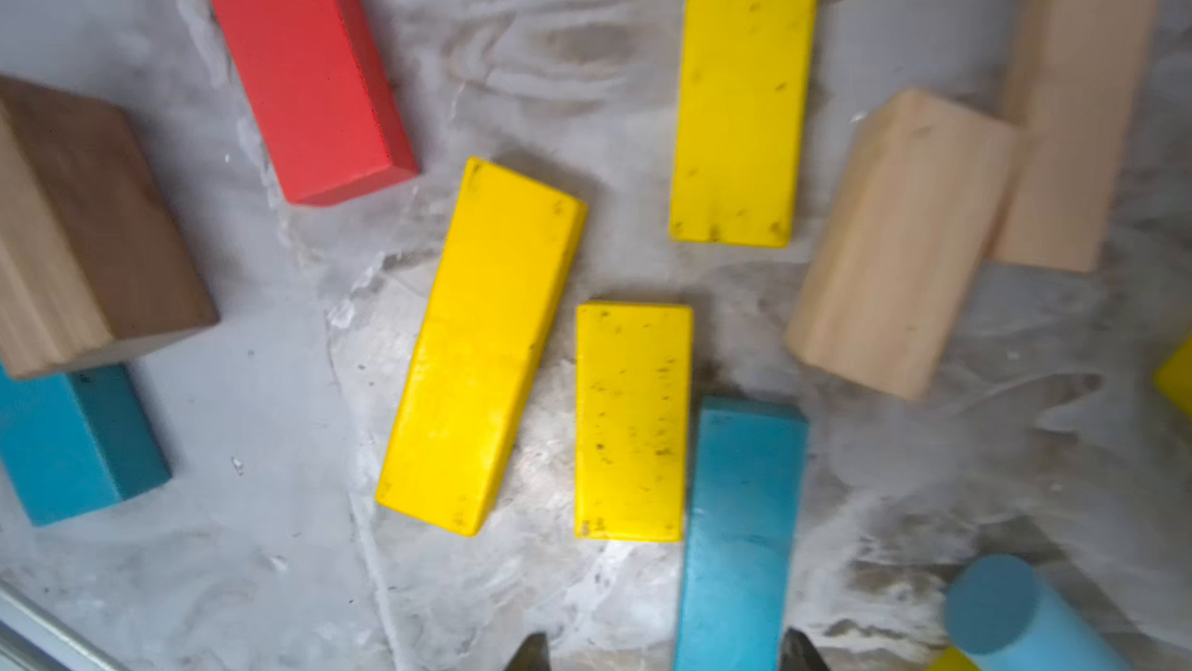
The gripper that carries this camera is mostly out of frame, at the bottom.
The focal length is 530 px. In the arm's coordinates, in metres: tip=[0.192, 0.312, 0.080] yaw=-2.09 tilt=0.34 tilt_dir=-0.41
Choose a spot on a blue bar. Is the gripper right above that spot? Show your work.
Blue bar: pixel (739, 561)
Spot straight below the gripper: (677, 534)
Gap right in the picture ≈ 0.016 m
Gap up in the picture ≈ -0.007 m
Picture right, in the arm's axes = (cos(yaw), sin(yaw)) = (cos(-2.09), sin(-2.09)) = (-0.496, -0.868)
Picture up, in the arm's axes = (-sin(yaw), cos(yaw)) = (0.868, -0.496)
Move = gap right × picture right + gap up × picture up = 0.016 × (-0.496, -0.868) + (-0.007) × (0.868, -0.496) = (-0.014, -0.010) m
Goal = tip + move = (0.192, 0.312) + (-0.014, -0.010) = (0.178, 0.302) m
Distance to move = √((-0.014)² + (-0.010)²) = 0.017 m
Lined up (within 0.02 m)? 0.017 < 0.02, so yes
